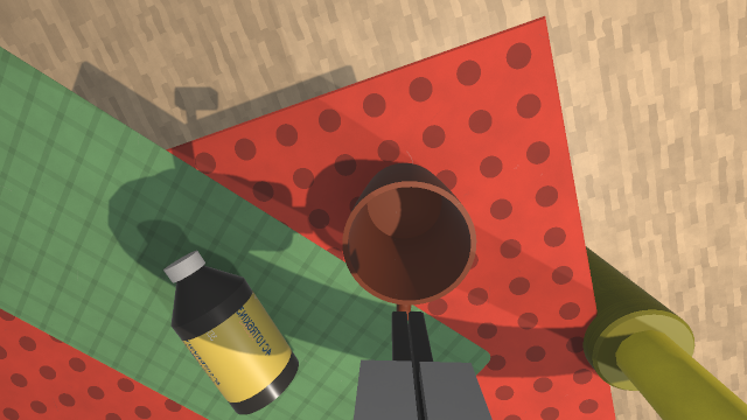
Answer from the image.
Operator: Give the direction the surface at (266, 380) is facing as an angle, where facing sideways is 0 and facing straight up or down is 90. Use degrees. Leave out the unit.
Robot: 50
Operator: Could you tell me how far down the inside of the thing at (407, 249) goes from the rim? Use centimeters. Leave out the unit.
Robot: 9.7
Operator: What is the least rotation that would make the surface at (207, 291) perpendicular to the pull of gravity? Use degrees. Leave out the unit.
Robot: 56
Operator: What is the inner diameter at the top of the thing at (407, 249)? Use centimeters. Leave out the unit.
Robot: 7.7
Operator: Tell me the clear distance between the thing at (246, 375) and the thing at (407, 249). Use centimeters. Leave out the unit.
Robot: 11.9
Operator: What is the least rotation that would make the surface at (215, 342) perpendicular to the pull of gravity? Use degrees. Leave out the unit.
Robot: 15
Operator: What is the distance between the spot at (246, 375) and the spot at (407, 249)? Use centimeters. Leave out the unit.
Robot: 17.4
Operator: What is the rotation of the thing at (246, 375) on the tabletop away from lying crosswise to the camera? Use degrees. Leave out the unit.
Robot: 63
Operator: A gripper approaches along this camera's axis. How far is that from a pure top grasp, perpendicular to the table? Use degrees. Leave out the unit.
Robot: 17
